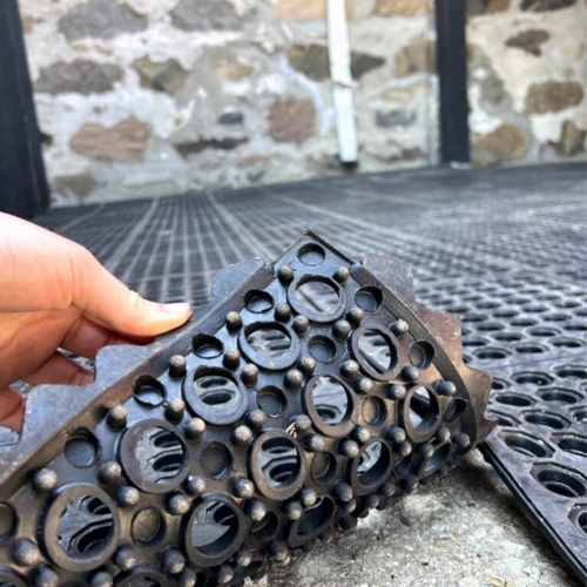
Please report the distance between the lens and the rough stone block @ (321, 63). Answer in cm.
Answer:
The camera is 312.8 centimeters from the rough stone block @ (321, 63).
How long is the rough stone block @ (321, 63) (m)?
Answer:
Maybe 0.320 meters.
